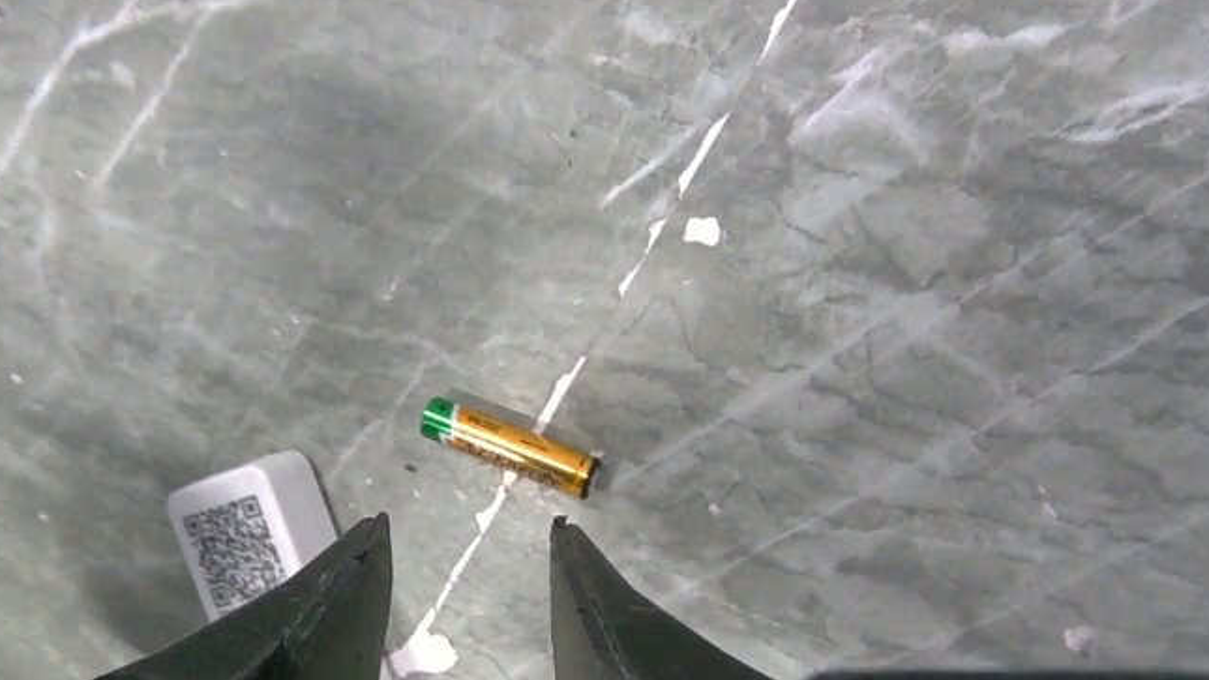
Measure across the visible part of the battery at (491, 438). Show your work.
Actual size ≈ 4.2 cm
Edges: (425, 413), (591, 478)
Size in the image = √((591 - 425)² + (478 - 413)²) = 178 px
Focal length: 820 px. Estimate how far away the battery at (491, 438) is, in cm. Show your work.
Depth = focal length · actual size / size in the image = 820 · 4.2 / 178 = 19.3 cm
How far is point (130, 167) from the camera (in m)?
0.219
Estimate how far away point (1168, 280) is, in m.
0.145
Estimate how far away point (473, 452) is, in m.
0.190
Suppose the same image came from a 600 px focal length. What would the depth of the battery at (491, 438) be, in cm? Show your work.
Depth = focal length · actual size / size in the image = 600 · 4.2 / 178 = 14.2 cm
